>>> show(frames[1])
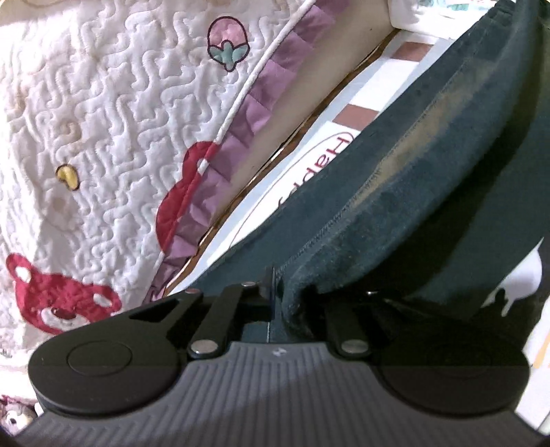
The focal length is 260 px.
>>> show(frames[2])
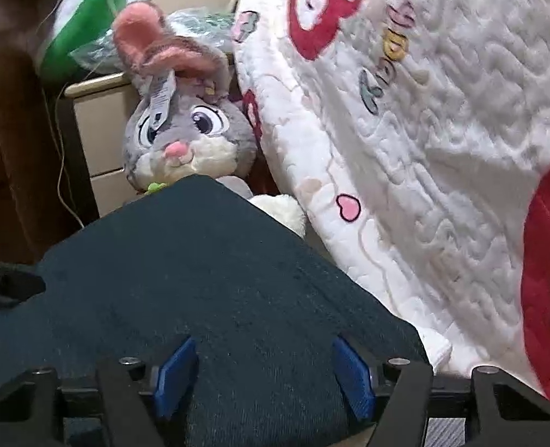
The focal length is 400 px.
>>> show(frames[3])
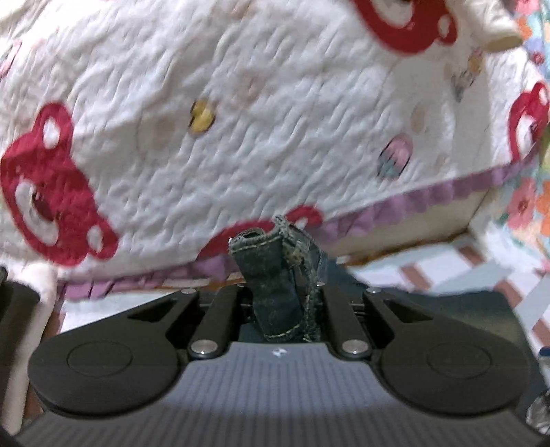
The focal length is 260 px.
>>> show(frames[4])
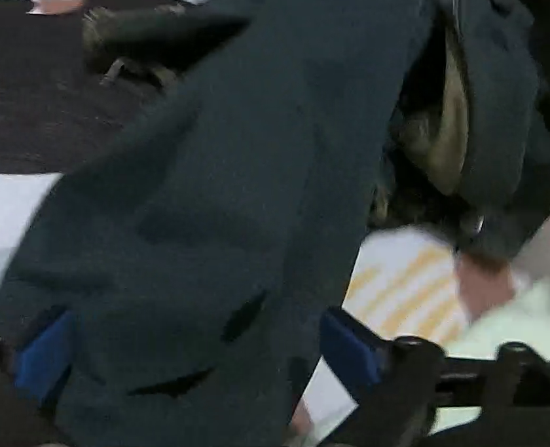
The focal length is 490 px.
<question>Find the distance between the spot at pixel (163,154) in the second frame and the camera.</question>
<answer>Its depth is about 20.4 inches.</answer>
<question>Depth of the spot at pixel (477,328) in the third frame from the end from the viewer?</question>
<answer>Looks like 12.8 inches.</answer>
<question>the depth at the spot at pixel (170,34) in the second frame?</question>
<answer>I'd say 22.0 inches.</answer>
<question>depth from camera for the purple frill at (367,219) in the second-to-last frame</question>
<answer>I'd estimate 15.1 inches.</answer>
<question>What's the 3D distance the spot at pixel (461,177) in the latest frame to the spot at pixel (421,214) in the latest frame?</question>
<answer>2.0 inches or so.</answer>
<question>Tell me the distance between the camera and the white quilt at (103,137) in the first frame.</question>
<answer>It's about 10.6 inches away.</answer>
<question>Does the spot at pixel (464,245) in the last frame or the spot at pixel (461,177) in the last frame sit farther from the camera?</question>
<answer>It would be the spot at pixel (464,245) in the last frame.</answer>
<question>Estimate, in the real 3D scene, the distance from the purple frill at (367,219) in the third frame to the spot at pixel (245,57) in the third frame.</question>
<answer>Somewhere around 11.2 inches.</answer>
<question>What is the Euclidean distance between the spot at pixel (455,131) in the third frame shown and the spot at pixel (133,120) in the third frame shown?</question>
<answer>I get 18.6 inches.</answer>
